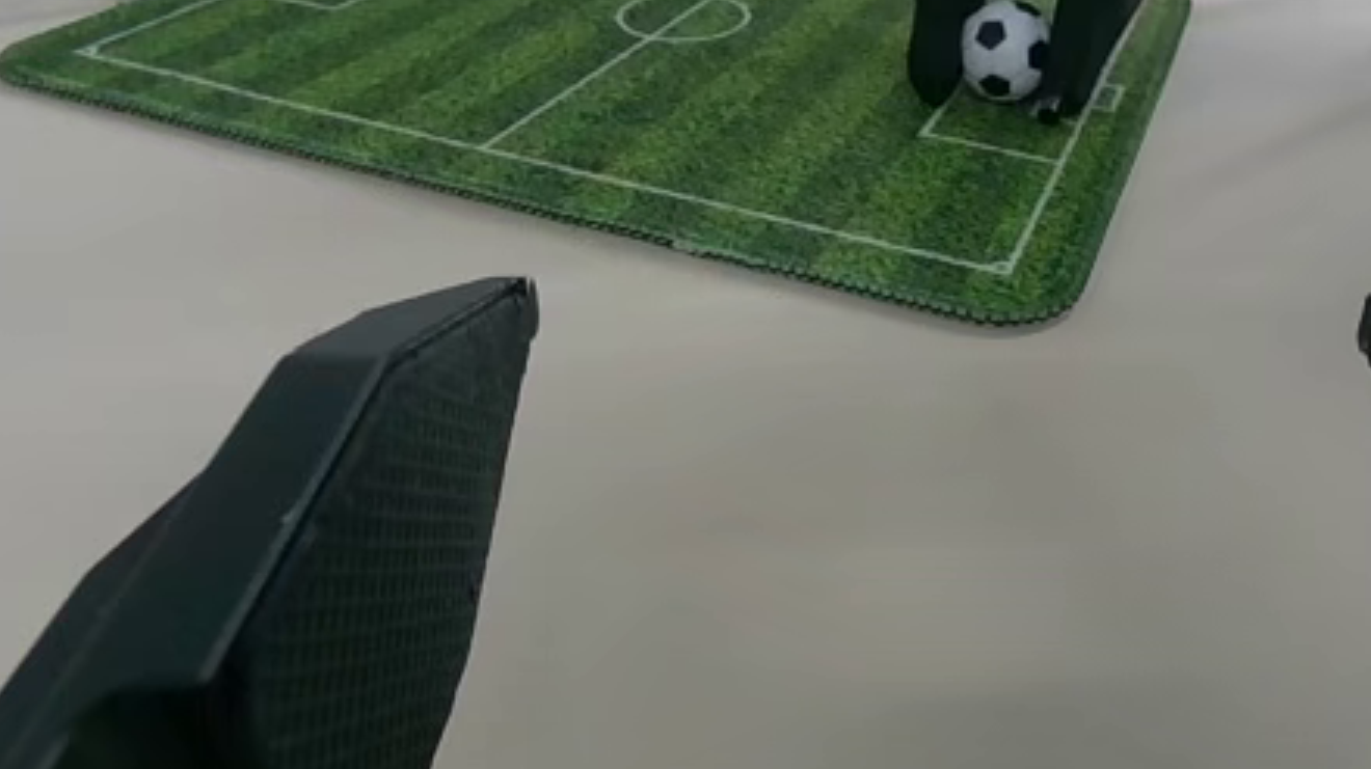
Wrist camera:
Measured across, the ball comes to 0.018 m.
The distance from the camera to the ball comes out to 0.263 m.
